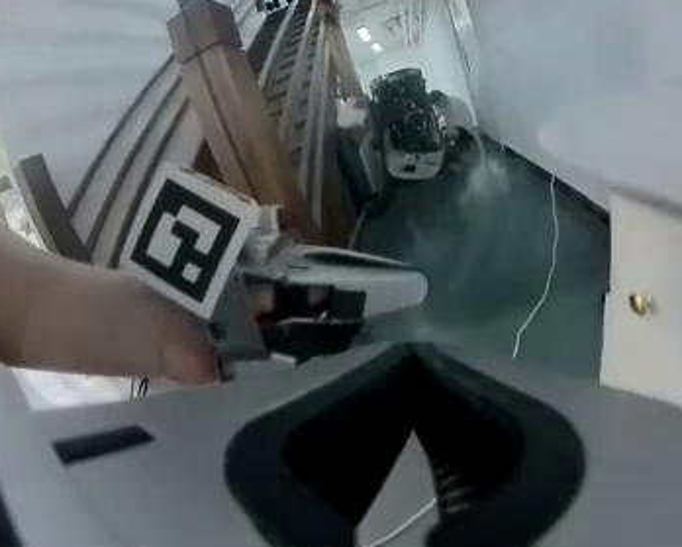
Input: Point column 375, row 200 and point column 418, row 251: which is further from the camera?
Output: point column 375, row 200
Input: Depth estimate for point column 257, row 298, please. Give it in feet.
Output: 0.6
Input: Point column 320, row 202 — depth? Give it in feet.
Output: 5.2
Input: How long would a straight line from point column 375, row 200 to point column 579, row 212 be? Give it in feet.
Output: 4.8
